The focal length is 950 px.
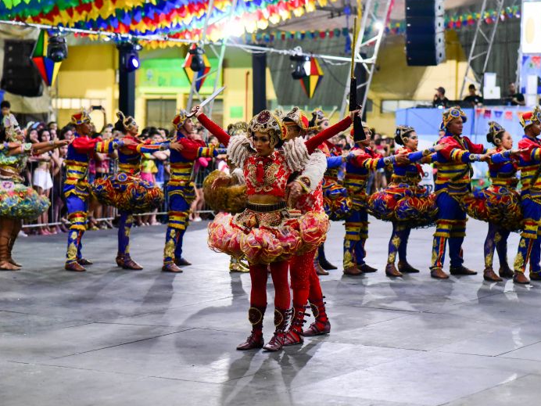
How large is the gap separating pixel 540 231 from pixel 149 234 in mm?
7155

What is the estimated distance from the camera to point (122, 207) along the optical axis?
36.1 feet

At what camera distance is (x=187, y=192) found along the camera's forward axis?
11.1m

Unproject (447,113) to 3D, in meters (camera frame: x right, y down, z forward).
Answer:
(1.92, -0.97, 10.31)

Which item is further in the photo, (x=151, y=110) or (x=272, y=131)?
(x=151, y=110)

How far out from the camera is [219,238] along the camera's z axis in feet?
21.8

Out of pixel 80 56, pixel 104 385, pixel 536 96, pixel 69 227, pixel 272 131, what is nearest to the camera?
pixel 104 385

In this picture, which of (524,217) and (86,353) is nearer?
(86,353)

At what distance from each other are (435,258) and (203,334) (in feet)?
13.4

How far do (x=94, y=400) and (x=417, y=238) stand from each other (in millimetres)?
10647

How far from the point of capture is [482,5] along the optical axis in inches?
1047

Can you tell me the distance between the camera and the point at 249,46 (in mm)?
18079

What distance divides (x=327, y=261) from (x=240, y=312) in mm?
3219

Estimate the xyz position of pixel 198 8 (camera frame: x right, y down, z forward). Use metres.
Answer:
(-1.41, -3.85, 18.83)

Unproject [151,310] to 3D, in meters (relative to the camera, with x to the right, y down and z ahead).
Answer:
(-1.06, 0.95, 8.48)

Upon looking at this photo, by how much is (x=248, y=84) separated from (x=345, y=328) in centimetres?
2450

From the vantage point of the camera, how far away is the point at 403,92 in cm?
2939

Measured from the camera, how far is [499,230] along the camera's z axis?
10.5 m

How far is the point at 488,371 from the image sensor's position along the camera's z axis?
19.9 ft

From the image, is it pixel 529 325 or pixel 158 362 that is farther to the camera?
pixel 529 325

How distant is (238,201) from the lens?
23.5ft

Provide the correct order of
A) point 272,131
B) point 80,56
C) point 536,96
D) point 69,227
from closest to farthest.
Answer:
point 272,131 → point 69,227 → point 536,96 → point 80,56

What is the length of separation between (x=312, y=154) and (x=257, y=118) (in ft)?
1.73
